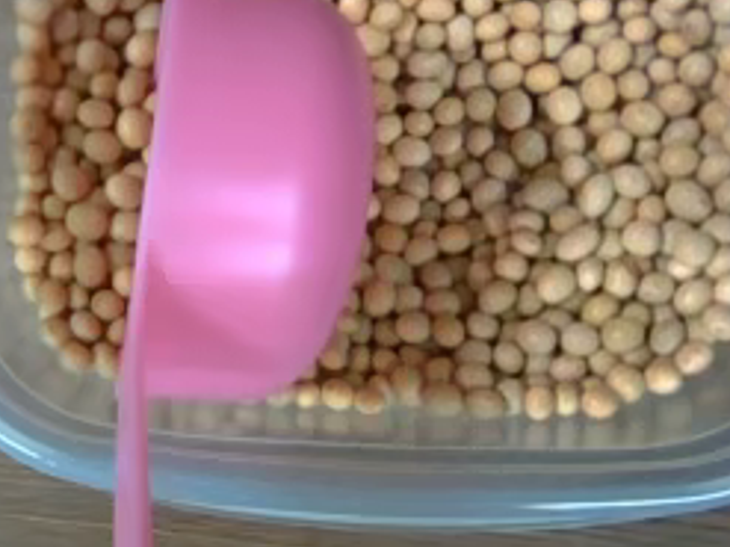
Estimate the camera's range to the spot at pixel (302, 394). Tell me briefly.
The distance between the lens and the spot at pixel (302, 394) is 7.2 inches.
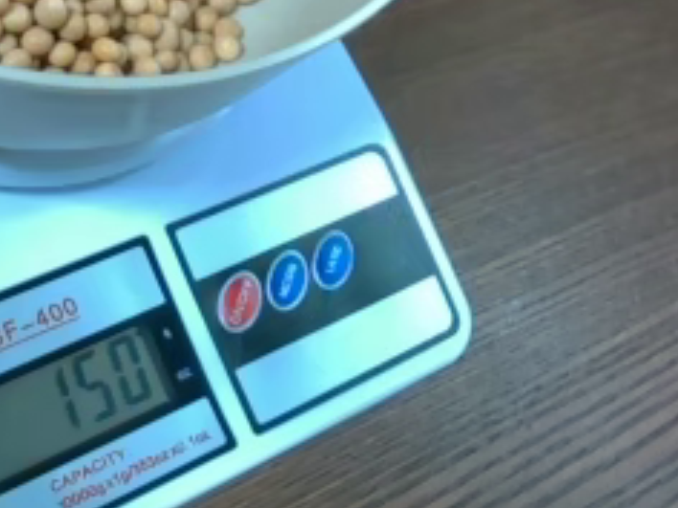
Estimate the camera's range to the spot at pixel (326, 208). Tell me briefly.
The distance between the lens and the spot at pixel (326, 208) is 9.8 inches.
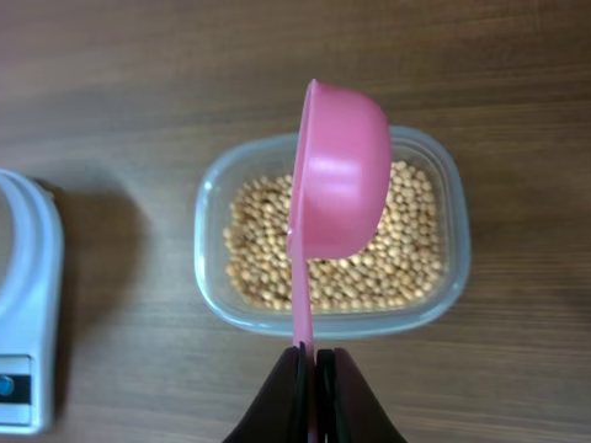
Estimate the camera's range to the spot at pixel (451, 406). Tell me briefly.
The distance between the lens and the spot at pixel (451, 406) is 10.2 inches.
